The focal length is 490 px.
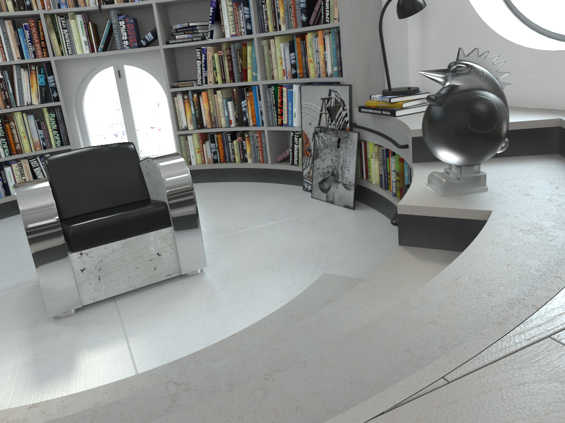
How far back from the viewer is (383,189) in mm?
3276

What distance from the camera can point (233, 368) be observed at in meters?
1.31

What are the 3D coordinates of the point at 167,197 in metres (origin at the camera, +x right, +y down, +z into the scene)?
(-0.59, 0.00, 2.53)

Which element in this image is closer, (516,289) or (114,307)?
(516,289)

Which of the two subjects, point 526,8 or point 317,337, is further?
point 526,8

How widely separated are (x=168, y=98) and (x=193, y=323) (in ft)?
10.6

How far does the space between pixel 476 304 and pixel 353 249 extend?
165 cm

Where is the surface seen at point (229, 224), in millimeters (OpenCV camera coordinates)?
(-371, 199, 3445)

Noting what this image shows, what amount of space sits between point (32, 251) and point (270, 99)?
245 cm

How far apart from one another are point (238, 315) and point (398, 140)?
1.38 metres

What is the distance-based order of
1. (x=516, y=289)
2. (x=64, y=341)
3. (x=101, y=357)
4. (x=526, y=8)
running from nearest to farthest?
(x=516, y=289) < (x=101, y=357) < (x=64, y=341) < (x=526, y=8)

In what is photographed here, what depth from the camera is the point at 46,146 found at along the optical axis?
4.34m

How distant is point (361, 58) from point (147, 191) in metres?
1.76

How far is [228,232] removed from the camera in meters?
3.31

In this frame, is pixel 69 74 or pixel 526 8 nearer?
pixel 69 74

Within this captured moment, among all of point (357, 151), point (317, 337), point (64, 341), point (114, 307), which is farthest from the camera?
point (357, 151)

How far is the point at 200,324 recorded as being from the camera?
2.20 metres

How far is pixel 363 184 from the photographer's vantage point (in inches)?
139

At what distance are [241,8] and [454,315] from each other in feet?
11.7

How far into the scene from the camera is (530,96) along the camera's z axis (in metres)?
2.68

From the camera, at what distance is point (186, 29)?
433 centimetres

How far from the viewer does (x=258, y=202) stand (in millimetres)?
3870

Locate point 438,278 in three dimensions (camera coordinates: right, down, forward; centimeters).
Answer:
(42, 22, 131)
